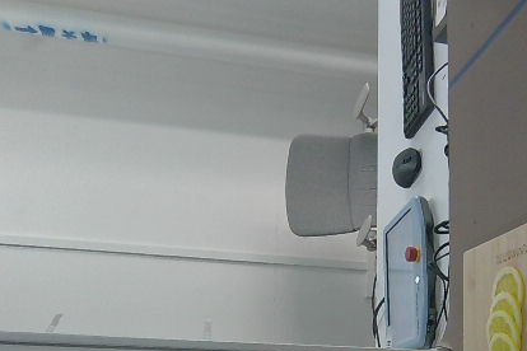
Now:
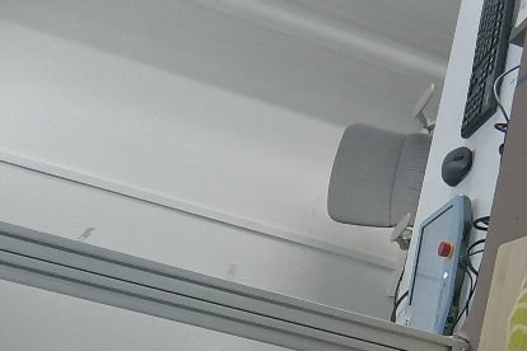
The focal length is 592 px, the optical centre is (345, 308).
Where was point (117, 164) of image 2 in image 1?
[70, 220]
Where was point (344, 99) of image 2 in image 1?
[285, 116]
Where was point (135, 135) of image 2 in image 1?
[82, 187]
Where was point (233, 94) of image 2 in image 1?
[172, 127]
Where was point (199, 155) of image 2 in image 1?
[150, 195]
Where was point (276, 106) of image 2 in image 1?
[218, 130]
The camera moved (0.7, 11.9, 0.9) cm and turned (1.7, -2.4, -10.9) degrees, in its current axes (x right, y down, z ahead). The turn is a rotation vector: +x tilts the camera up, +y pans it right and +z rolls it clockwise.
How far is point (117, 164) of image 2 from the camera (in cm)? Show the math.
Match in image 1: (70, 220)
Lens distortion: small
Corrected for the turn = (70, 220) rotated by (-1.7, 2.4, 10.9) degrees = (120, 192)
Shift in y = 192 - 164 = 28 px
Pixels from centre = 192 - 308 = -116 px
Depth = (focal length * move down - pixels from centre * move ahead) / shift = (592 * 11.9 - (-116) * 0.9) / 28 = (7044.8 - (-104.4)) / 28 = 7149.2 / 28 = 255.3 cm
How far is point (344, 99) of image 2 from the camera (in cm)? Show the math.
Match in image 1: (285, 116)
Lens distortion: small
Corrected for the turn = (285, 116) rotated by (-1.7, 2.4, 10.9) degrees = (346, 130)
Shift in y = 130 - 99 = 31 px
Pixels from centre = 130 - 308 = -178 px
Depth = (focal length * move down - pixels from centre * move ahead) / shift = (592 * 11.9 - (-178) * 0.9) / 31 = (7044.8 - (-160.2)) / 31 = 7205 / 31 = 232.4 cm
